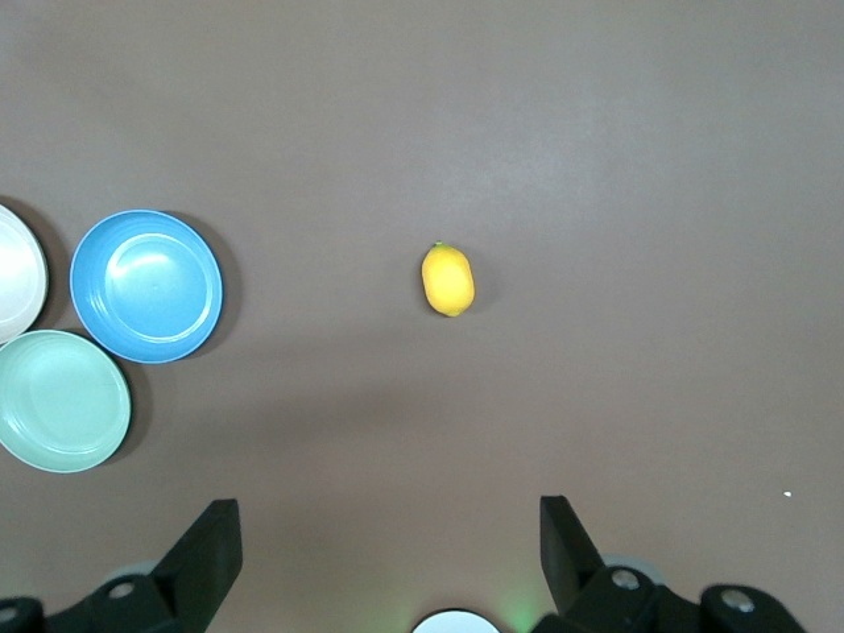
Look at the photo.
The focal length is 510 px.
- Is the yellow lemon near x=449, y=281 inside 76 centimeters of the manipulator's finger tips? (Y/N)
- Y
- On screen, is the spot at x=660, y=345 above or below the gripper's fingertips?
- above
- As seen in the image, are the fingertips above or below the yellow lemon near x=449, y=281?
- below
